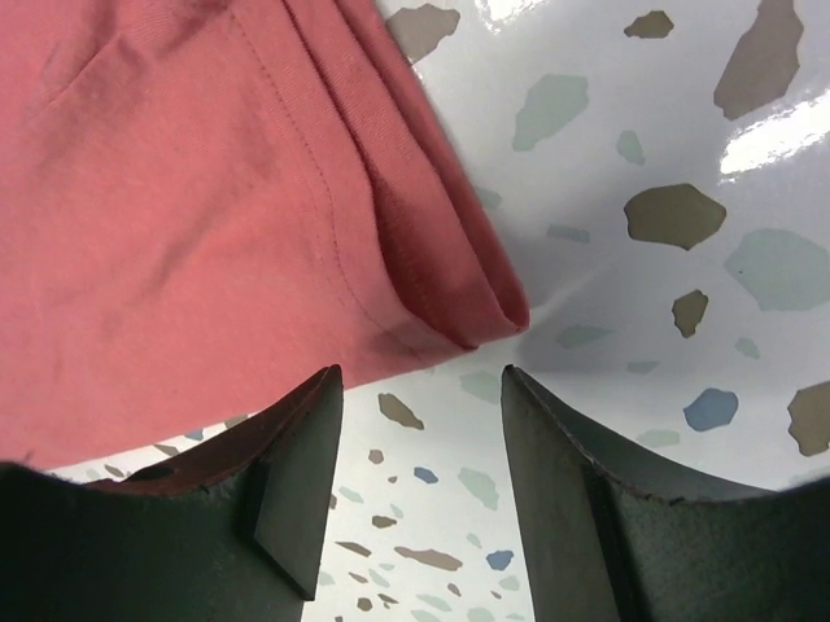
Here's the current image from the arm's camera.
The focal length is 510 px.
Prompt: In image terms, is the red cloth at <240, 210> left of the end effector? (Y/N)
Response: Y

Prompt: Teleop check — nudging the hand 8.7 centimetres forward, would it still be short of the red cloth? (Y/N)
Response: N

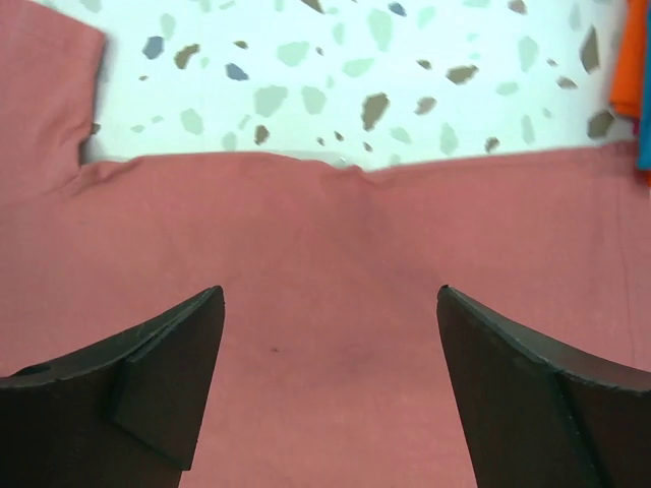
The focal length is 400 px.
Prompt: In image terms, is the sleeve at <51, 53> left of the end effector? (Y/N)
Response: Y

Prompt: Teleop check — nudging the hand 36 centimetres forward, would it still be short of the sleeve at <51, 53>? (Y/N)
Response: N

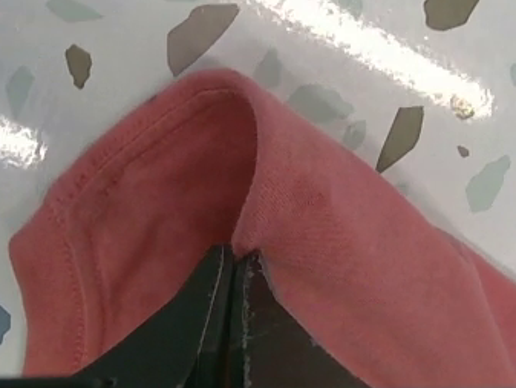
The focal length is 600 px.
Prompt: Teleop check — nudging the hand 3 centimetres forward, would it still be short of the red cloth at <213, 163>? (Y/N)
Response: Y

